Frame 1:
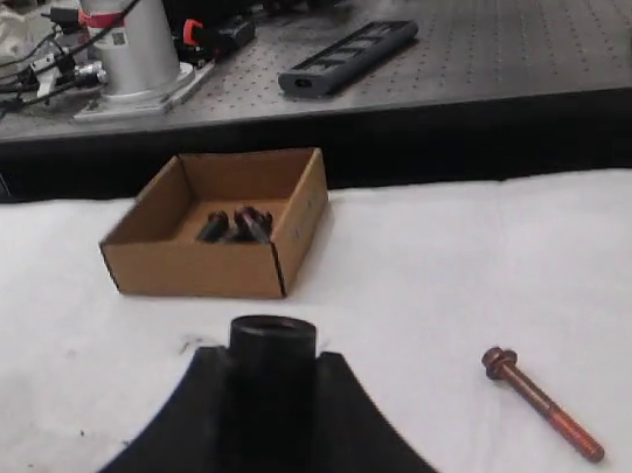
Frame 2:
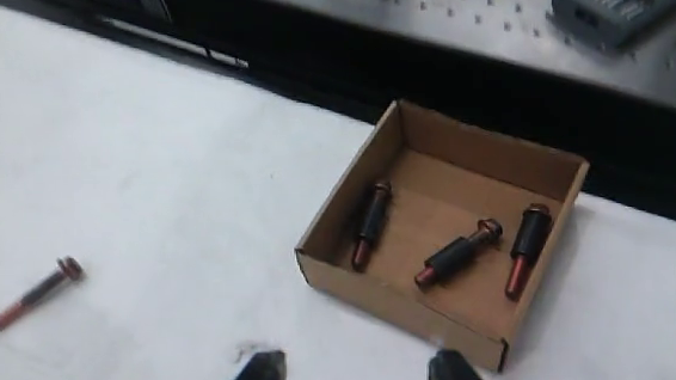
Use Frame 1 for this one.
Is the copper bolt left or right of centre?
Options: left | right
right
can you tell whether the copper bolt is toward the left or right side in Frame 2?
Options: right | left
left
